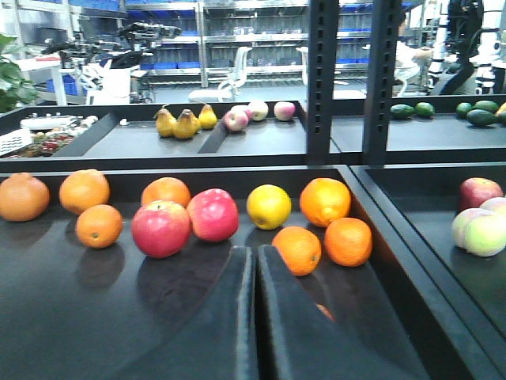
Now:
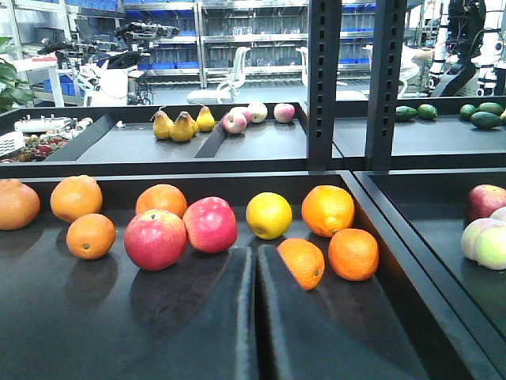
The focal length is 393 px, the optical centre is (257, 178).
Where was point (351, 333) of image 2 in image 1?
[345, 313]
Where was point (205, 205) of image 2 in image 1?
[208, 196]
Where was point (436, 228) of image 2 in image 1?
[428, 219]
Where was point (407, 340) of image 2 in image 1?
[397, 319]
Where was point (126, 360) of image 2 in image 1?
[135, 337]
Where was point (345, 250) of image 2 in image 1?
[341, 237]
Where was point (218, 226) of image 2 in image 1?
[220, 215]
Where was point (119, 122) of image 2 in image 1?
[123, 120]
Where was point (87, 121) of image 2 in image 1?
[92, 119]
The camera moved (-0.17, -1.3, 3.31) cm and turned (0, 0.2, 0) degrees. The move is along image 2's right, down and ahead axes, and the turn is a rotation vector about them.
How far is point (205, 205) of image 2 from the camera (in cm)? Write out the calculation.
In image 1: (208, 196)
Lens distortion: small
With the camera's turn undone = (208, 196) rotated by (0, -0.2, 0) degrees = (207, 196)
Disparity in y = 196 - 205 = -9 px, too small to triangulate
Depth ≈ 64.7 cm
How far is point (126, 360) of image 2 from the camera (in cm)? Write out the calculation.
In image 1: (135, 337)
Lens distortion: small
With the camera's turn undone = (135, 337) rotated by (0, -0.2, 0) degrees = (133, 337)
Disparity in y = 337 - 360 = -23 px
Pixels from centre = 337 - 178 = 159 px
Depth = (focal length · move down - pixels from centre · move ahead) / disparity = (393 · (-1.3) - 159 · 3.31) / (-23) = (-510.9 - 526.29) / (-23) = -1037.19 / (-23) = 45.1 cm
